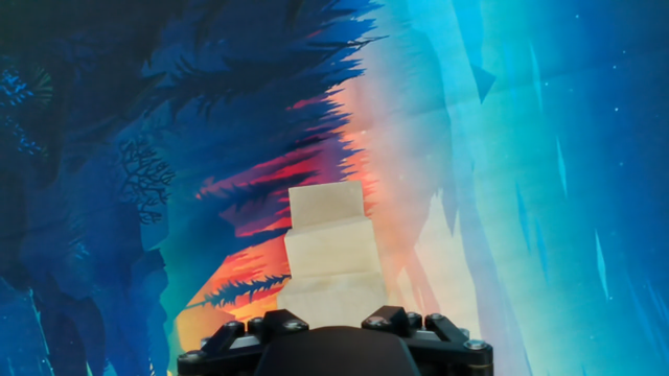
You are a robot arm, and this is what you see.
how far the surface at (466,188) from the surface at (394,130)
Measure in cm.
8.7

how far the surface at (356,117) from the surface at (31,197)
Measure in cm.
30.0

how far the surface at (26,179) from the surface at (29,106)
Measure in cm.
6.6

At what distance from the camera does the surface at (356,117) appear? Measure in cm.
43.8

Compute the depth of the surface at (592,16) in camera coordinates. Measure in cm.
45.3

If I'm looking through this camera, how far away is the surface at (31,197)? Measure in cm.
42.1

